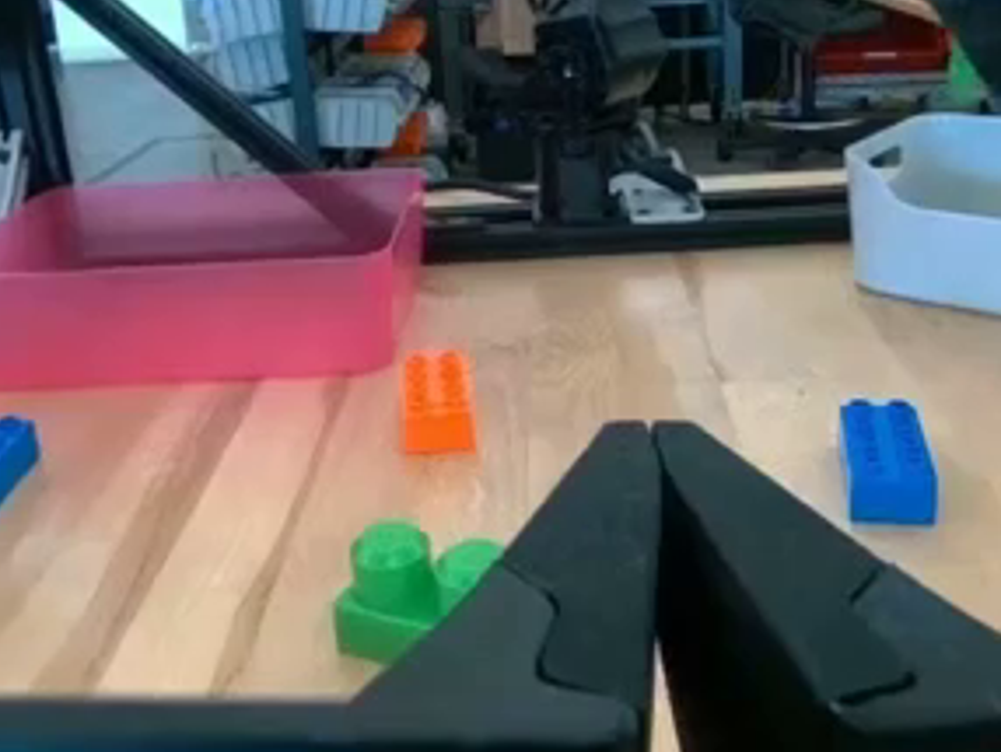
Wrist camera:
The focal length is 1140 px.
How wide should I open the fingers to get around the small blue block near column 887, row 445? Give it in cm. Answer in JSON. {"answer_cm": 3.3}
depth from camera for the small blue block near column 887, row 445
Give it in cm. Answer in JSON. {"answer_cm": 44.7}
